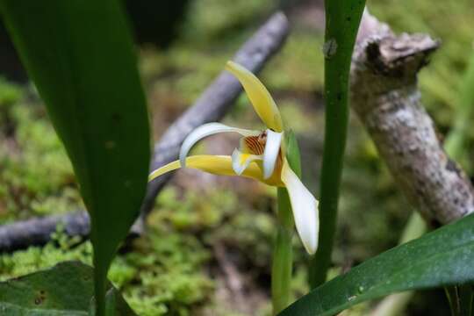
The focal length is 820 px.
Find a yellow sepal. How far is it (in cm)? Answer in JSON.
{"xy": [215, 168], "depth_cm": 18.2}
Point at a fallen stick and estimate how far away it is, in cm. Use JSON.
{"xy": [405, 120], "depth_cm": 24.5}
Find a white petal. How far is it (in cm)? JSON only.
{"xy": [302, 209], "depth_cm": 16.6}
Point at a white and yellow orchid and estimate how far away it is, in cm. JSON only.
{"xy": [256, 156], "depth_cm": 17.5}
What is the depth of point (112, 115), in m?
0.147
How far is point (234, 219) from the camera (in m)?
0.323
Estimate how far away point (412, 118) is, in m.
0.246
